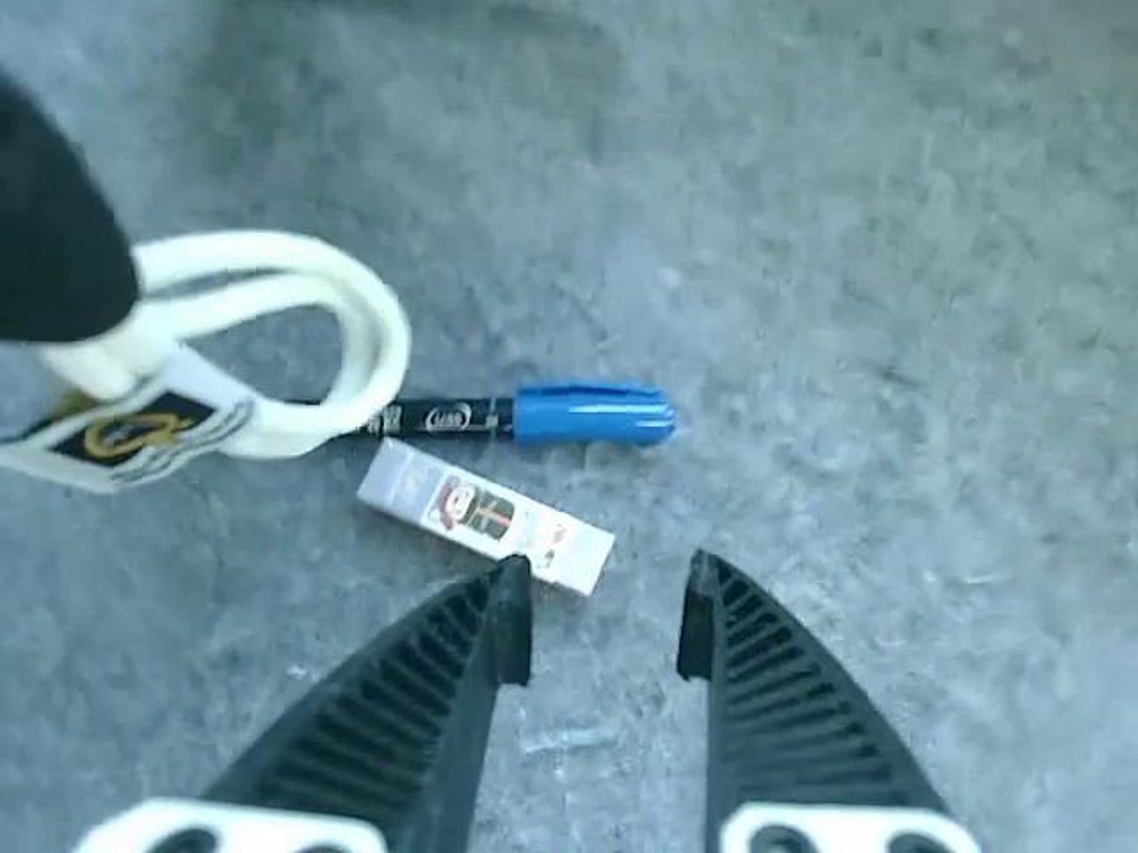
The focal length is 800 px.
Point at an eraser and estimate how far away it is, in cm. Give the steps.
Location: (484, 519)
Edge pixels: (370, 467), (601, 567)
Span in the image = sqrt((601 - 370)^2 + (567 - 467)^2) = 252 px
Real span ≈ 6.1 cm
Depth = focal length * real span / span in the image = 800 * 6.1 / 252 = 19.4 cm
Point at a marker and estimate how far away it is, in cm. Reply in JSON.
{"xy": [518, 418], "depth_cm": 20.4}
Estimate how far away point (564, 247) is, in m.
0.23
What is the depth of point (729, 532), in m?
0.21
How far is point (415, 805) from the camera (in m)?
0.08
